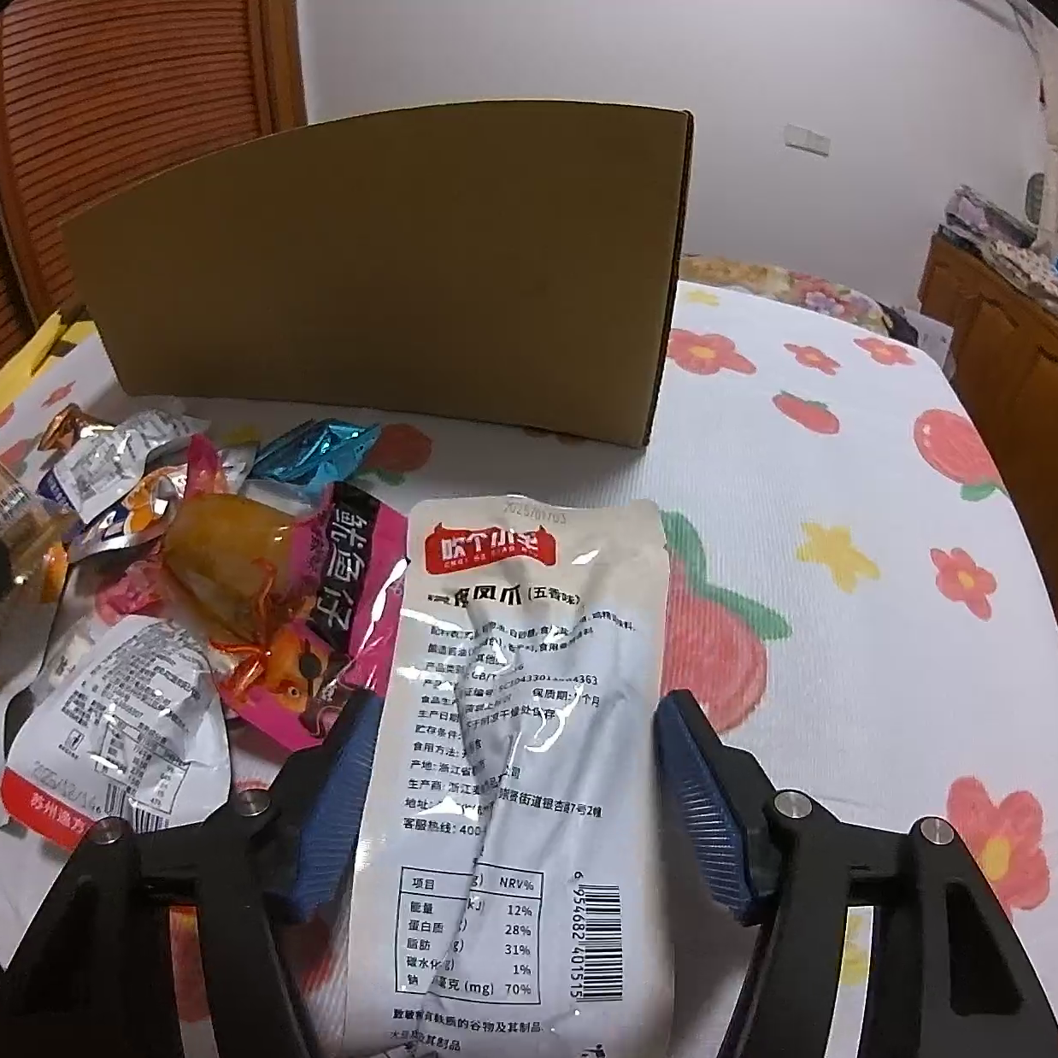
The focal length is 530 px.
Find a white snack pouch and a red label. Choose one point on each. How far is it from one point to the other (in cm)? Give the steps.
White snack pouch: at (508, 919), depth ≈ 8.0 cm
Red label: at (450, 549), depth ≈ 14.1 cm
Offset in the image plane ≈ 7.1 cm
Depth offset = 14.1 − 8.0 = 6.1 cm
Distance = √(offset in the image plane² + depth offset²) = √(7.1² + 6.1²) = 9.4 cm
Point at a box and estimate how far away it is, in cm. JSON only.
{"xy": [446, 260], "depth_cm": 14.7}
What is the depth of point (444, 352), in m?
0.18
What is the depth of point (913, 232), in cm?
128.9
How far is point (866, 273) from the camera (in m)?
1.51
